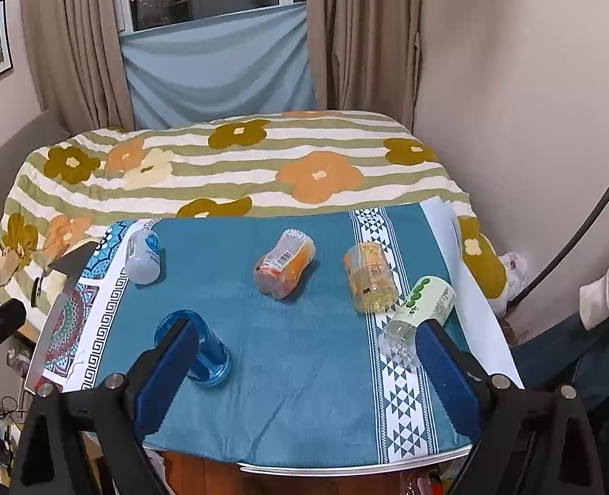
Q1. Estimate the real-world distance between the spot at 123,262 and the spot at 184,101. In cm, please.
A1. 135.9

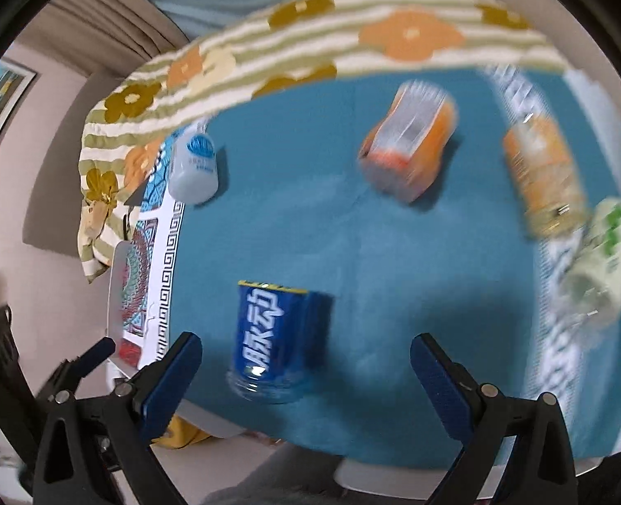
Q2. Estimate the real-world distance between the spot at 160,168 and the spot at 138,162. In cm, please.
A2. 63.1

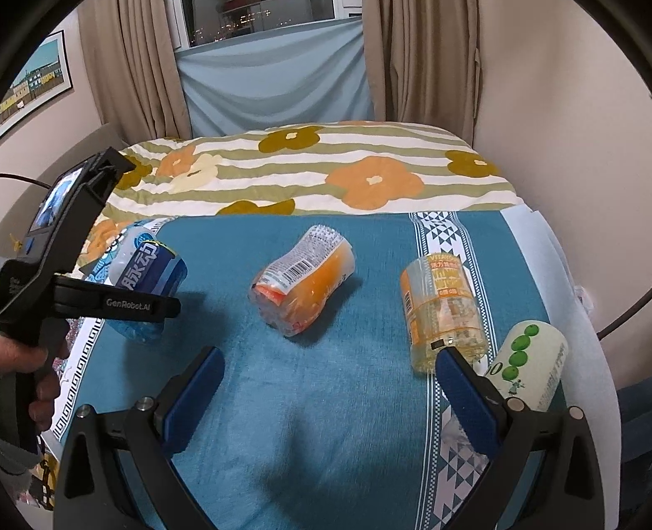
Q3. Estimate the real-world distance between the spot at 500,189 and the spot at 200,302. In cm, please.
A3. 77.2

